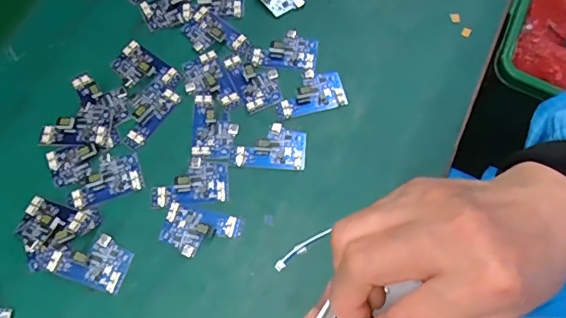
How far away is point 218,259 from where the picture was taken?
356mm

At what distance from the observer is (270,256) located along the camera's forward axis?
355 mm

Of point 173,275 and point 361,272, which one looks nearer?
point 361,272

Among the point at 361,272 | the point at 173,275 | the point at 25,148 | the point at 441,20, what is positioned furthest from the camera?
the point at 441,20

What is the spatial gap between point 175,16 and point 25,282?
24.8 centimetres

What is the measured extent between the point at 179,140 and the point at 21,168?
0.411 ft

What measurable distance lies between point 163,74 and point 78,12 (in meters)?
0.108

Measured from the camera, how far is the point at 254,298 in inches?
13.66

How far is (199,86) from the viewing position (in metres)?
0.406

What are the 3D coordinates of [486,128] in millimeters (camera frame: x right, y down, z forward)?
(257, -38, 610)

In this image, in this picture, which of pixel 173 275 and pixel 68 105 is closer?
pixel 173 275

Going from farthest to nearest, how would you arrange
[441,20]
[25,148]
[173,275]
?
[441,20]
[25,148]
[173,275]

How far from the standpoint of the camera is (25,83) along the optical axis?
41.0 cm

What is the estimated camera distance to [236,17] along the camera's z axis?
0.432 metres

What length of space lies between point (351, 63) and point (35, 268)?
0.969 ft

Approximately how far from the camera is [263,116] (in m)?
0.395

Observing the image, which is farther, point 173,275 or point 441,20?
point 441,20

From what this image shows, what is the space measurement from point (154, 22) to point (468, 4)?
10.97 inches

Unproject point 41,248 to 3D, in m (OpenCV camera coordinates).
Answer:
(-0.179, 0.066, 0.359)

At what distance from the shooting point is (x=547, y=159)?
26.5 cm

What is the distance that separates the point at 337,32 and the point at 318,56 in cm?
3.1

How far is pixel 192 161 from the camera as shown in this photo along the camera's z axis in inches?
15.05

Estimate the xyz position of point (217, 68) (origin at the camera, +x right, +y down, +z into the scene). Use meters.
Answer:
(-0.056, -0.078, 0.413)
